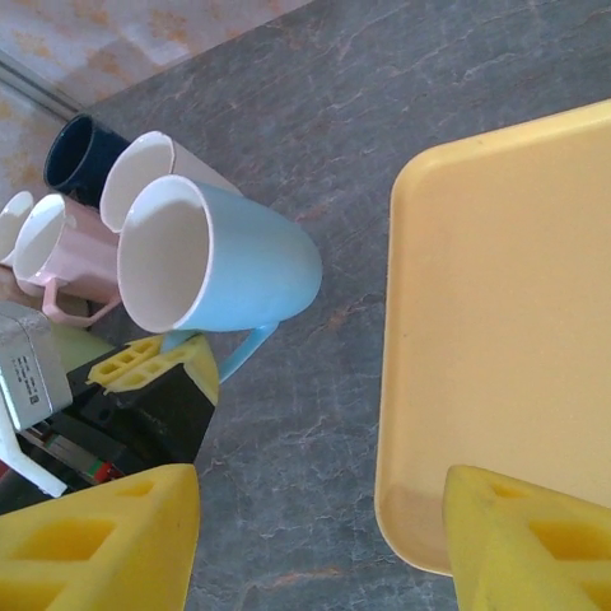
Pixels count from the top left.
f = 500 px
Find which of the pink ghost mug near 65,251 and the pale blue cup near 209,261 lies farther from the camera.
The pink ghost mug.
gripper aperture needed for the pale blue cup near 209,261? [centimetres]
Around 10.7 centimetres.
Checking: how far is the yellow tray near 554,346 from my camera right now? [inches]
Around 10.9 inches.
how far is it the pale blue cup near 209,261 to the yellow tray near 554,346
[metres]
Around 0.193 metres.
